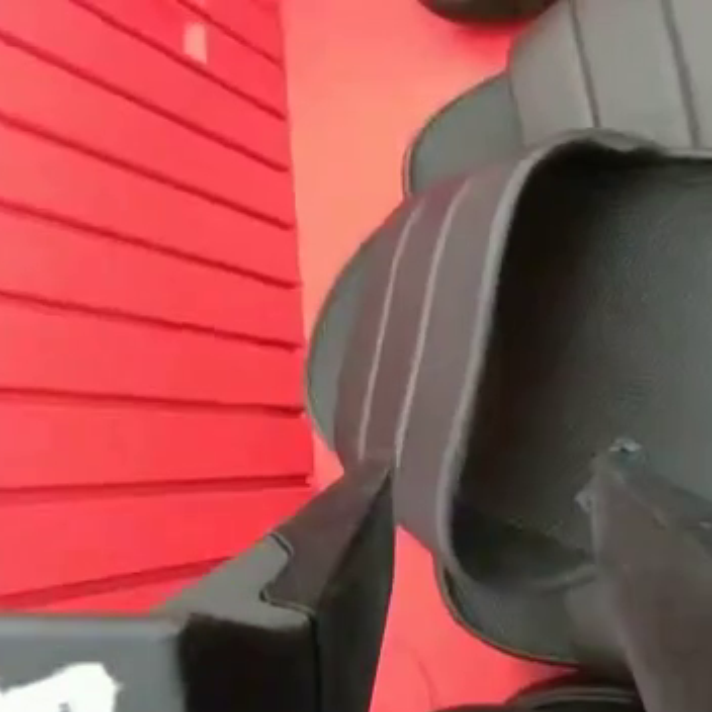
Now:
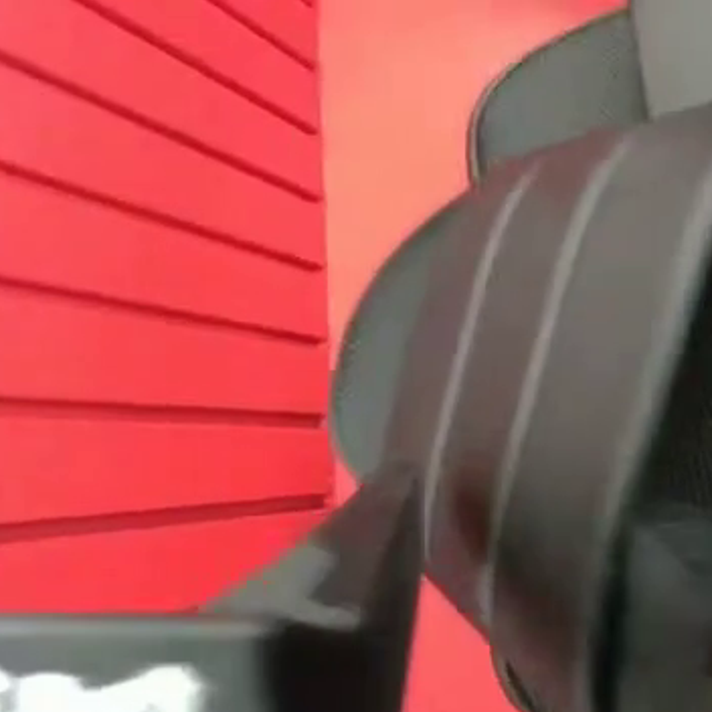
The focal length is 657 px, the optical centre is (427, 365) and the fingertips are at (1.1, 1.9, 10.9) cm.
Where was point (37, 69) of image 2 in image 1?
[42, 130]
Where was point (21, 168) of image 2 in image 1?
[34, 209]
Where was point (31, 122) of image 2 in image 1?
[41, 173]
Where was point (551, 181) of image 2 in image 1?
[429, 212]
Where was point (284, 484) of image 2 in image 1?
[271, 464]
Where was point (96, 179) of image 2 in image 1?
[98, 216]
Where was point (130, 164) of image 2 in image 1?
[128, 205]
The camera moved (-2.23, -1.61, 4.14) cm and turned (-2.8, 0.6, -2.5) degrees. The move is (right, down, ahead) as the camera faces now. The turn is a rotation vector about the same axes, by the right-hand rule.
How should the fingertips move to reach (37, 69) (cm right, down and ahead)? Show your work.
Match in image 1: (42, 130)
Lens distortion: small
Without the rotation = (42, 130) rotated by (2.8, -0.6, 2.5) degrees = (37, 74)
Parallax in y = 74 - 69 = 5 px, too small to triangulate
Estimated depth ≈ 19.1 cm
Right of the camera ≈ -11.5 cm
Down from the camera ≈ -8.7 cm
From the fingertips = (right, down, depth) - fingertips = (-11.5, -8.7, 19.1) - (1.1, 1.9, 10.9) = (-12.6, -10.6, 8.2) cm
If I closed now, would that point be between the fingertips? no
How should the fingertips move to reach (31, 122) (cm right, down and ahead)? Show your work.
Match in image 1: (41, 173)
Lens distortion: small
Without the rotation = (41, 173) rotated by (2.8, -0.6, 2.5) degrees = (35, 119)
Parallax in x = 35 - 31 = 4 px, too small to triangulate
Estimated depth ≈ 18.7 cm
Right of the camera ≈ -11.4 cm
Down from the camera ≈ -7.0 cm
From the fingertips = (right, down, depth) - fingertips = (-11.4, -7.0, 18.7) - (1.1, 1.9, 10.9) = (-12.5, -8.9, 7.8) cm
If I closed now, would that point be between the fingertips? no
